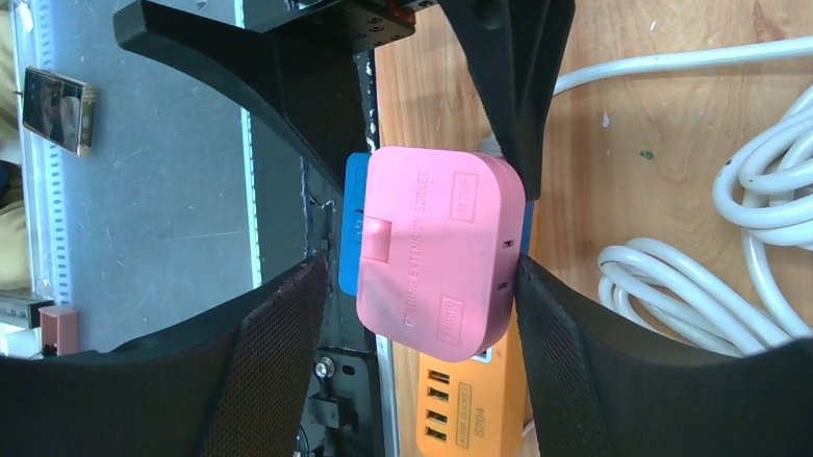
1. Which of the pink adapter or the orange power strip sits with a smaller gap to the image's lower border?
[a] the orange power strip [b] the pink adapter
a
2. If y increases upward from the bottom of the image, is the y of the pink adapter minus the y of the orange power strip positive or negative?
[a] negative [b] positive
b
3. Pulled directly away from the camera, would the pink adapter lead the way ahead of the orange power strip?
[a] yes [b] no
b
